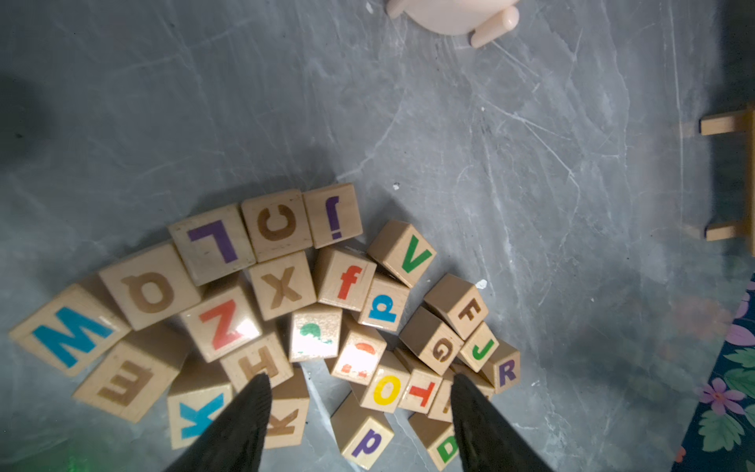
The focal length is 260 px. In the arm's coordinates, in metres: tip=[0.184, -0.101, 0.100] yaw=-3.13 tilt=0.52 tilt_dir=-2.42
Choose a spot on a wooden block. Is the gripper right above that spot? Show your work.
Wooden block: pixel (210, 238)
Spot straight below the gripper: (322, 317)
Gap right in the image: about -0.052 m
Gap up in the image: about 0.047 m
Image right, in the arm's axes = (cos(yaw), sin(yaw)) = (cos(-3.13), sin(-3.13)) = (-1.000, -0.012)
Image up, in the arm's axes = (-sin(yaw), cos(yaw)) = (0.012, -1.000)
Move = gap right * image right + gap up * image up = -0.052 * (-1.000, -0.012) + 0.047 * (0.012, -1.000) = (0.053, -0.046) m
Target = tip + move = (0.184, -0.101) + (0.053, -0.046) = (0.237, -0.147) m
Length of the move = sqrt(0.053^2 + (-0.046)^2) = 0.070 m
Lined up (within 0.02 m)? 0.070 >= 0.02, so no
